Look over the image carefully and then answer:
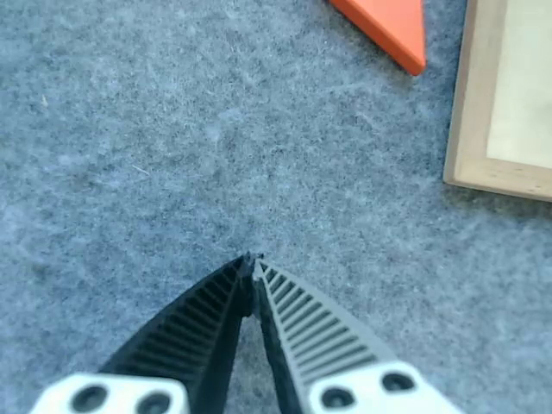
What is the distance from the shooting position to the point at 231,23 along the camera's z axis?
0.135 m

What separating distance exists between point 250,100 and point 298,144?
0.022 metres

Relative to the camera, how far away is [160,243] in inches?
5.16

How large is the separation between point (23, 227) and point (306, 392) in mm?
112

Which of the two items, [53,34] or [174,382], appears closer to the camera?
[174,382]

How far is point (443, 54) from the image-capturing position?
13.4 centimetres

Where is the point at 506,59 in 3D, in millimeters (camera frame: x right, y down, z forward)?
(77, -49, 129)

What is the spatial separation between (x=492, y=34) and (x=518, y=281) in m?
0.080

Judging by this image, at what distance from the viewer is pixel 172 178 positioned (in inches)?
5.21

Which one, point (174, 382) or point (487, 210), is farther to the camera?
point (487, 210)

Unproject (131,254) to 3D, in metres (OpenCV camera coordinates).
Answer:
(-0.048, 0.016, 0.131)

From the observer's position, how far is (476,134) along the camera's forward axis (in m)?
0.122

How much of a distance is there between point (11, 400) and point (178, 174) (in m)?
0.093

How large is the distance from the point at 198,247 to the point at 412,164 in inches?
3.04

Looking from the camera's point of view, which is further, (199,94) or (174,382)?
(199,94)

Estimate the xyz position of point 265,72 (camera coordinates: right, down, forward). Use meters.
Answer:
(-0.003, -0.046, 0.134)

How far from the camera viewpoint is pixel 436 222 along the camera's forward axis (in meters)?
0.130

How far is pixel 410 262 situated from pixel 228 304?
0.208 ft

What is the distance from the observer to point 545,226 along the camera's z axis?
0.129 m

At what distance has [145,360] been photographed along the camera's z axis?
8.2 cm

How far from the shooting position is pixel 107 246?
131mm
